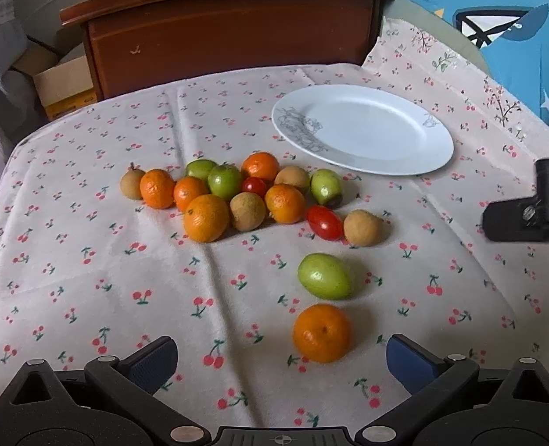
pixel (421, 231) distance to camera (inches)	9.6
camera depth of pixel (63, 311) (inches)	7.6
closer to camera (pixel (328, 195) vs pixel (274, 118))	pixel (328, 195)
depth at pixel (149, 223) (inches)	9.9
